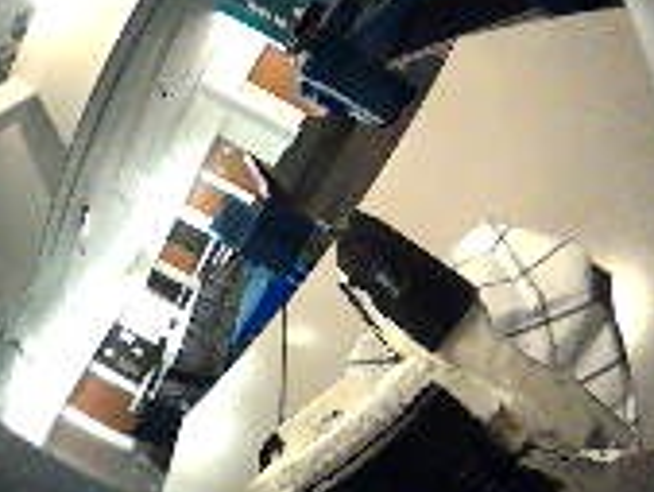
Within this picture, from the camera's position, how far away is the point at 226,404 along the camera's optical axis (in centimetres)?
86.5

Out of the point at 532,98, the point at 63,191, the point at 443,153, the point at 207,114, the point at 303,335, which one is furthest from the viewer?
the point at 207,114

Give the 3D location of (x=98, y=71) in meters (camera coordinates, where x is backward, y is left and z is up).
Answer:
(-2.177, 2.494, 1.780)

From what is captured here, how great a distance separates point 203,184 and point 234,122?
54.13 inches

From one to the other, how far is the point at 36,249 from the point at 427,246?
450.6 cm

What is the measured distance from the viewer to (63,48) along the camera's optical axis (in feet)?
6.434

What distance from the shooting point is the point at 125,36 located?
86.96 inches

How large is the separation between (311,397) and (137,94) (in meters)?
4.307

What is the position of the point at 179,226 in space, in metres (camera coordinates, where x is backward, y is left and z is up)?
(-5.450, 2.916, 0.275)

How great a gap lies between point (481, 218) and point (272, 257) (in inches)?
63.26

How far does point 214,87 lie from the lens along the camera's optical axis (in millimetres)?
4704

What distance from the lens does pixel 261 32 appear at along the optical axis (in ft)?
13.484

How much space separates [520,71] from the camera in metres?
0.359

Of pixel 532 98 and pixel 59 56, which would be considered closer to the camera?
pixel 532 98

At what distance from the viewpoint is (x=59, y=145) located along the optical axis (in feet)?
7.832

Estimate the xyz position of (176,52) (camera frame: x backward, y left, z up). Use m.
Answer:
(-3.371, 2.261, 2.860)

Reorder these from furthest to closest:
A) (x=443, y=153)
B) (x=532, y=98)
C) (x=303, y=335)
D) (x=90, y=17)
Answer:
(x=90, y=17) → (x=303, y=335) → (x=443, y=153) → (x=532, y=98)

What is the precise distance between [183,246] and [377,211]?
227.38 inches

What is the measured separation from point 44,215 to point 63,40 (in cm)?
223.2

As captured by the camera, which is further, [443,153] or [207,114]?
[207,114]

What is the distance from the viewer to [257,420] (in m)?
0.648

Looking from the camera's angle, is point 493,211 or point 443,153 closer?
point 493,211

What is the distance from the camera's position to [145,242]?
17.413ft
